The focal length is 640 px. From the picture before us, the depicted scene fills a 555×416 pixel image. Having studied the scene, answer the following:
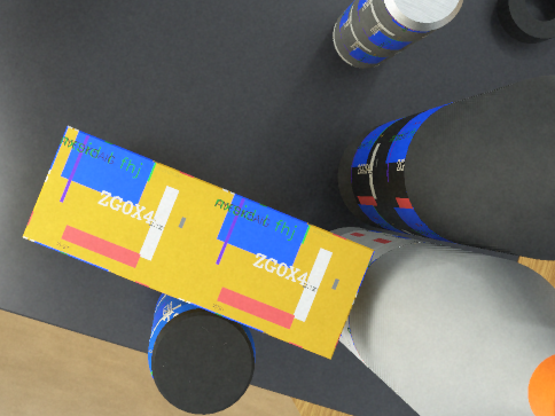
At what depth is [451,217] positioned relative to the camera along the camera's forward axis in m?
0.342

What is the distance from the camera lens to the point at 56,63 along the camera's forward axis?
0.501m

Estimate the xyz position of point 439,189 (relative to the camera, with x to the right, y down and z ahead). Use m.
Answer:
(0.083, -0.010, 0.340)

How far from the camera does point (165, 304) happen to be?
1.438 ft

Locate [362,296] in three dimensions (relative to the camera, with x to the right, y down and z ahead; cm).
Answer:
(4.7, 5.0, 36.7)

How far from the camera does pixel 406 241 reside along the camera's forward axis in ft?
1.323

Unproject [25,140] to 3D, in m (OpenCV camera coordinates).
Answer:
(-0.205, -0.055, 0.498)

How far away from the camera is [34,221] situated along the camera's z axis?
0.304m

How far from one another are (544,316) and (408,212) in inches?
5.25

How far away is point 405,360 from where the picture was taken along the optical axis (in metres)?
0.303

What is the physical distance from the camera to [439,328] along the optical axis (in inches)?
11.45

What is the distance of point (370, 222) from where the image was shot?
52.0 cm

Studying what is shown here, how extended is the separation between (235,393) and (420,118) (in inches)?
7.94

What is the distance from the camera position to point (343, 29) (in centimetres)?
49.9
